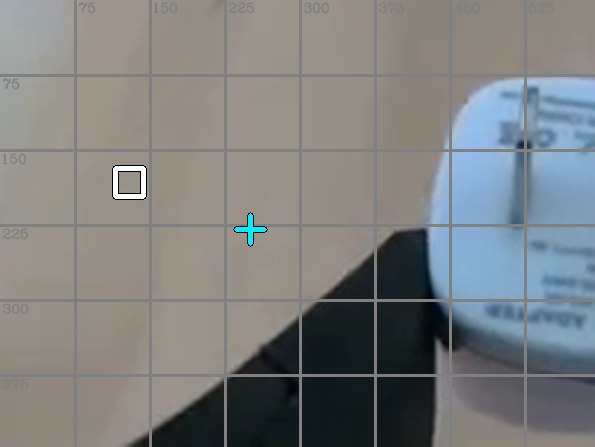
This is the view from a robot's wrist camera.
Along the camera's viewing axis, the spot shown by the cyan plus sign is 0.220 m out.
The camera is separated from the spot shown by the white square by 0.236 m.
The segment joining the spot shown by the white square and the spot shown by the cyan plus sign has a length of 0.034 m.
